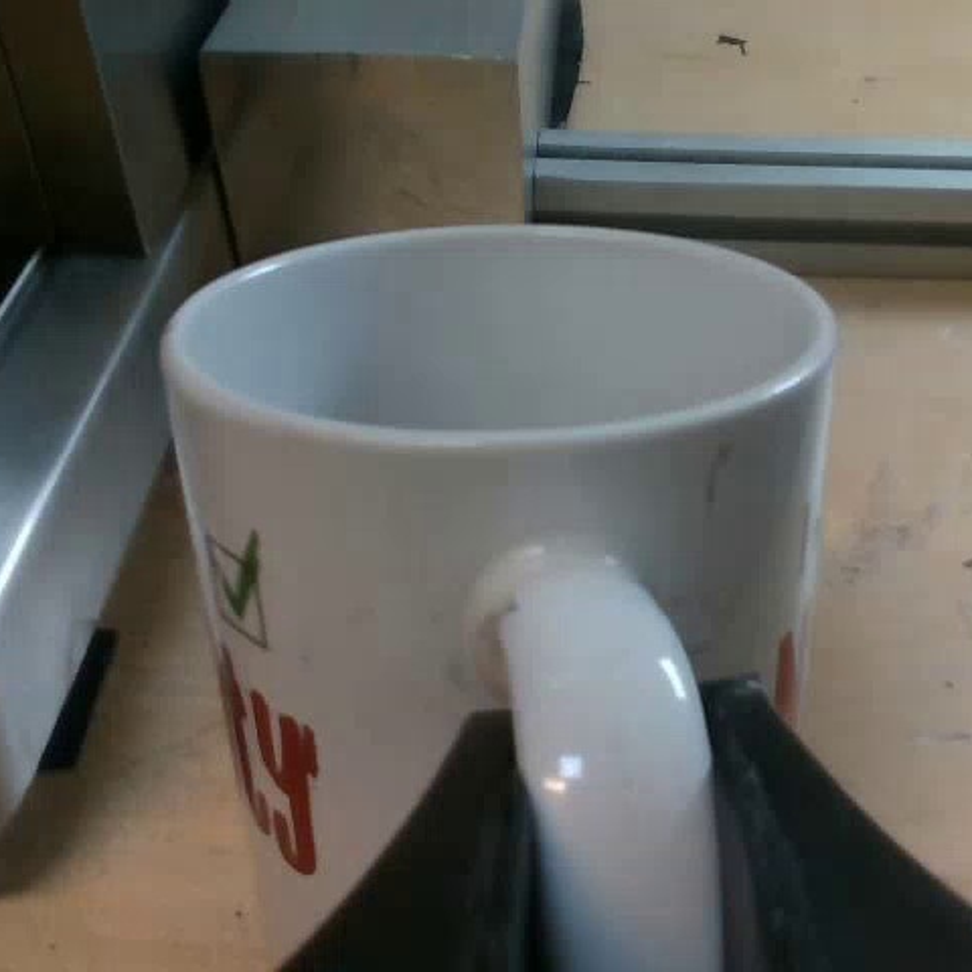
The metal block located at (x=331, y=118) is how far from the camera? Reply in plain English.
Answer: It's about 30.2 cm away.
